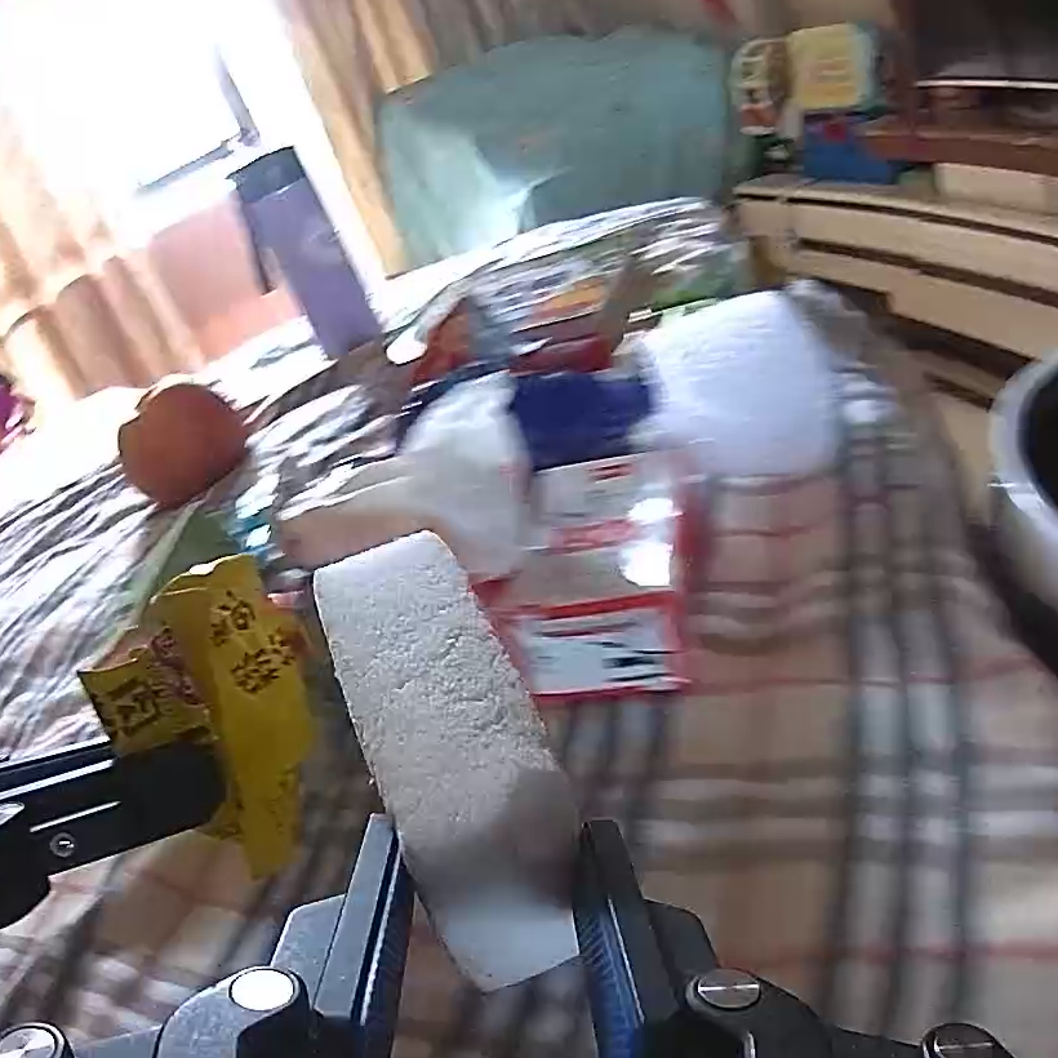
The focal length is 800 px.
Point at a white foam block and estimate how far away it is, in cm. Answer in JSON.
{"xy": [479, 799], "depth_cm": 10.8}
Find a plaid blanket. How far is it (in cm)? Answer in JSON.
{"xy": [888, 817], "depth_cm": 15.4}
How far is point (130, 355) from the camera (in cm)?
350.6
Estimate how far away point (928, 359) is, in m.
1.25
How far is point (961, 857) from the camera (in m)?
0.14
